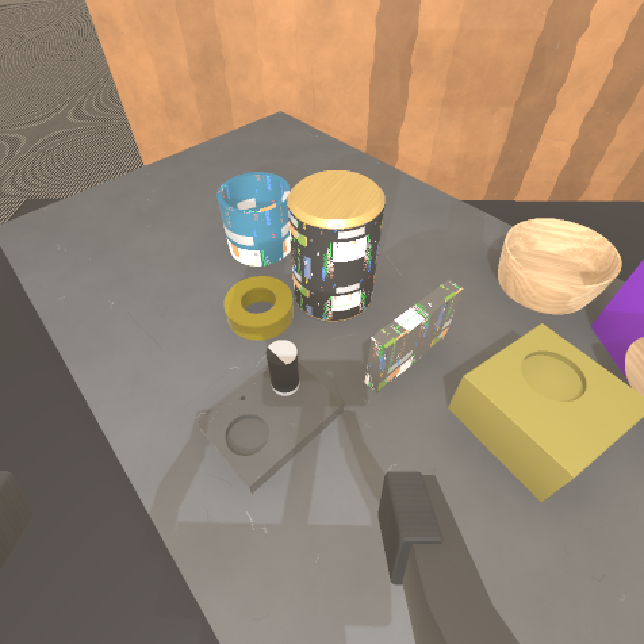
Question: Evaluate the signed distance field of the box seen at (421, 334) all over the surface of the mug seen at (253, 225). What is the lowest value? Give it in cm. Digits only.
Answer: 15.0

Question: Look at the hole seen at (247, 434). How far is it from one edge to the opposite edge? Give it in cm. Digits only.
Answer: 3.1

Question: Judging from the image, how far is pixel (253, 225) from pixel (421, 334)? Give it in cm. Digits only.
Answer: 18.4

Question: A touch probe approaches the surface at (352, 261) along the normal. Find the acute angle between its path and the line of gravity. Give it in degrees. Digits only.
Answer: 90

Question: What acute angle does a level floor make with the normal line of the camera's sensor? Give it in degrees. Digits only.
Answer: 50

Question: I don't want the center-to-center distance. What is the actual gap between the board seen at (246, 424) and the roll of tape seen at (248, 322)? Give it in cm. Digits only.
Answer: 3.1

